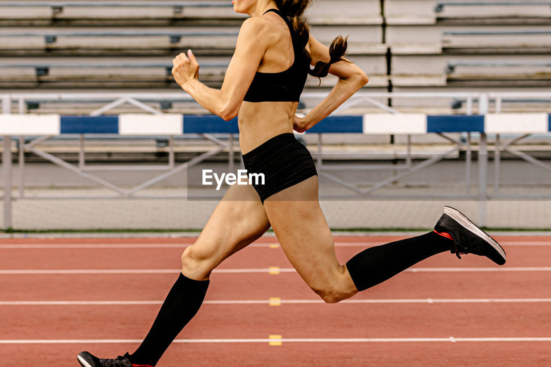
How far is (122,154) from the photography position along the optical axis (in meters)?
14.8

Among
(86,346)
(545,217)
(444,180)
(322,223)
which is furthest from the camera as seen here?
(444,180)

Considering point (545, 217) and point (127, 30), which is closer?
point (545, 217)

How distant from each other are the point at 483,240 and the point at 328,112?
0.81 meters

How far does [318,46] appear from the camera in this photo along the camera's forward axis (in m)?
3.03

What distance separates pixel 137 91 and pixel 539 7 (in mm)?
8378

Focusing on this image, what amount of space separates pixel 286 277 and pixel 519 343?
2.16 m

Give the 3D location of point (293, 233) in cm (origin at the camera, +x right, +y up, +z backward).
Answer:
(7, -18, -276)

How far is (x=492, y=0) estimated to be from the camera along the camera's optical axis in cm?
1583

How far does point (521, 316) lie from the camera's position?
179 inches

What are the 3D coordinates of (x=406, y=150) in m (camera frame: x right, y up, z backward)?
(2.24, 0.57, -12.98)

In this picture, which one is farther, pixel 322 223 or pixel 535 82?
pixel 535 82

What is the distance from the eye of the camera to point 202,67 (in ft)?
48.7

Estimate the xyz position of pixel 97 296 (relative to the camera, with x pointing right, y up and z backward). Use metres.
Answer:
(-1.20, -0.76, -5.12)

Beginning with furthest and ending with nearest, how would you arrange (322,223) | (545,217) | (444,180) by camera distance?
(444,180) → (545,217) → (322,223)

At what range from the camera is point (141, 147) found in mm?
14715

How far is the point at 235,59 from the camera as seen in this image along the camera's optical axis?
2592mm

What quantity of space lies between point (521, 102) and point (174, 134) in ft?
31.3

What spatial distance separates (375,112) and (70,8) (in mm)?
6644

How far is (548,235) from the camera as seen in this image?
771 centimetres

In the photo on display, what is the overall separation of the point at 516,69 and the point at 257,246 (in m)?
9.78

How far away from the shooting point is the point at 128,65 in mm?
15103

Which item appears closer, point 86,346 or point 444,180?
point 86,346
